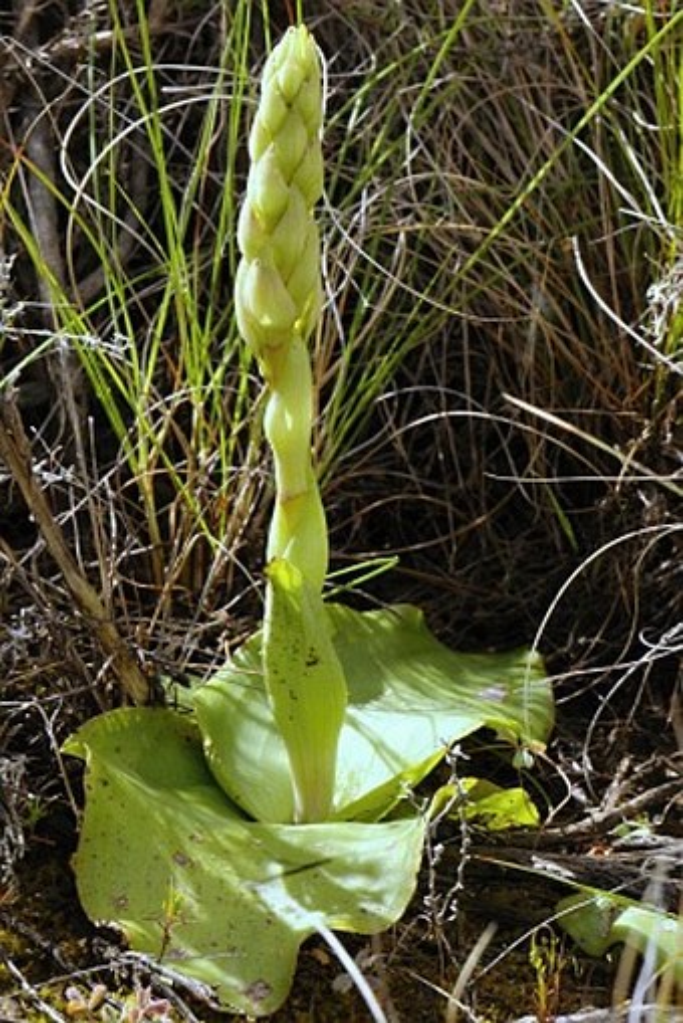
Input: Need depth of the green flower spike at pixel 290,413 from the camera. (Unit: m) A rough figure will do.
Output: It's about 0.81 m away.
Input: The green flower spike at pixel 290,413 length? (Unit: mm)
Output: That's around 263 mm.
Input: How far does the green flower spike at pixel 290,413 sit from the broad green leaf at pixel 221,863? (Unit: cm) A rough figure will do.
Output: Around 15 cm, point to point.
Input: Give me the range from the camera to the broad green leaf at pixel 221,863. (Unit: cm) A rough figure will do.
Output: Close to 81 cm.
